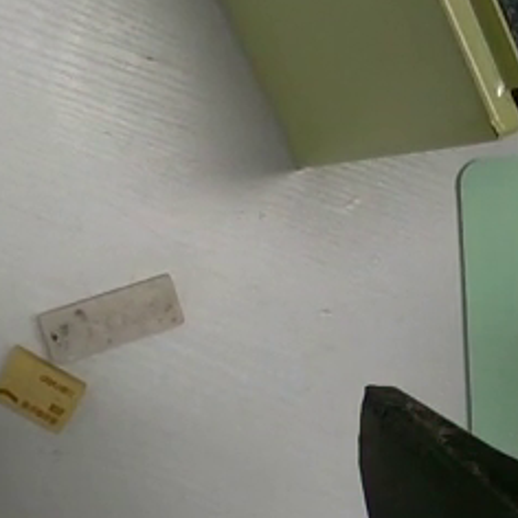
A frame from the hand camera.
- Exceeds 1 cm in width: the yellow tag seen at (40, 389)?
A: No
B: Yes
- B: Yes
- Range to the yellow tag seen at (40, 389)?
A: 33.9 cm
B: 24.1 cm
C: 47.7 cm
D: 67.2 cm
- A: 33.9 cm
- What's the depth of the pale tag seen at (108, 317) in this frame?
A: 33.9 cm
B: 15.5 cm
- A: 33.9 cm
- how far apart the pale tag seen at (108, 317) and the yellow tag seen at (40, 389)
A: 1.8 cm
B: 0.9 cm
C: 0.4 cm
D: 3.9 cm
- D: 3.9 cm
